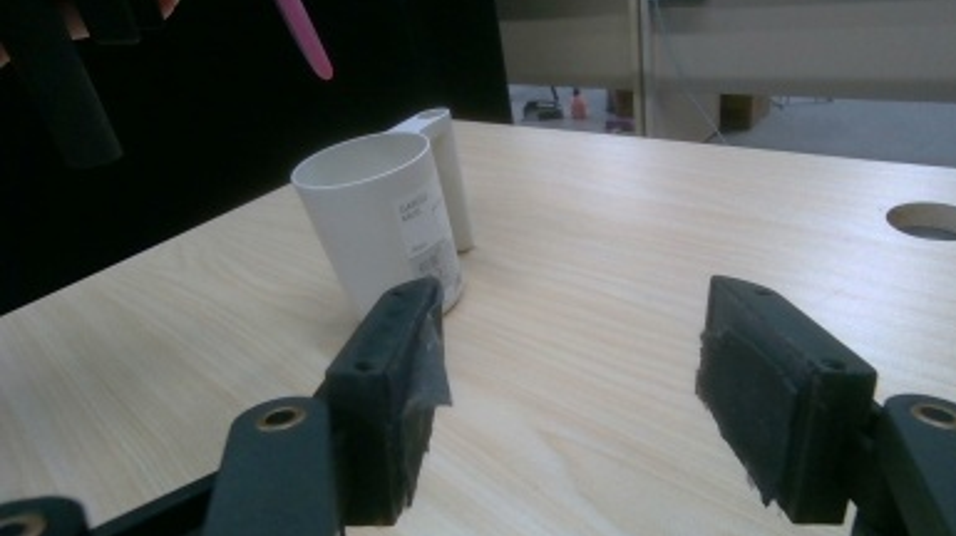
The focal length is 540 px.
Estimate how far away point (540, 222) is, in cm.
40.6
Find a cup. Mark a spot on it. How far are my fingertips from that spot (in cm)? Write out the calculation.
Where the fingertips would meet: pixel (568, 311), depth ≈ 11.2 cm
Cup: pixel (366, 187), depth ≈ 26.2 cm
Forward = object depth - fingertip depth = 26.2 - 11.2 = 15.0 cm
Right of the fingertips ≈ -8.6 cm
Down from the fingertips ≈ -5.2 cm
Straight-line distance = √(forward² + right² + down²) = √(15.0² + (-8.6)² + (-5.2)²) = 18.1 cm
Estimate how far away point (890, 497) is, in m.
0.065
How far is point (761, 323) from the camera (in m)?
0.083
